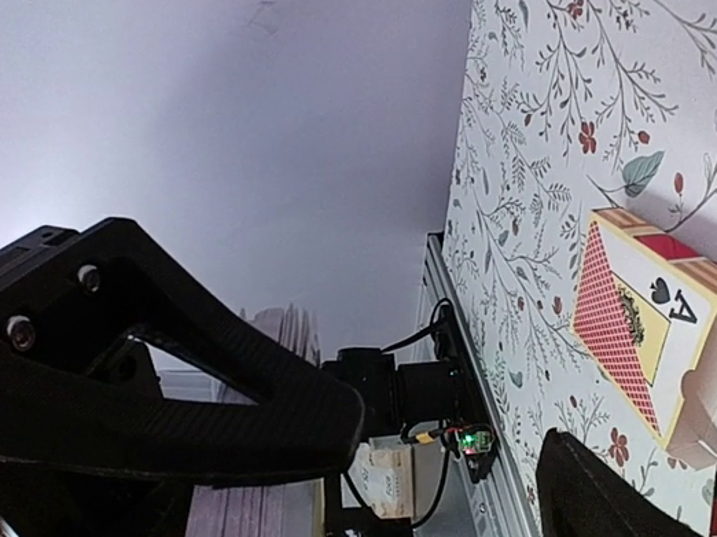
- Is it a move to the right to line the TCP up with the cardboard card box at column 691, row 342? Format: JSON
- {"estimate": true}
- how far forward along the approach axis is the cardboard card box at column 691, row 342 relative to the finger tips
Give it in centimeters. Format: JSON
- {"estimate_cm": 3.5}
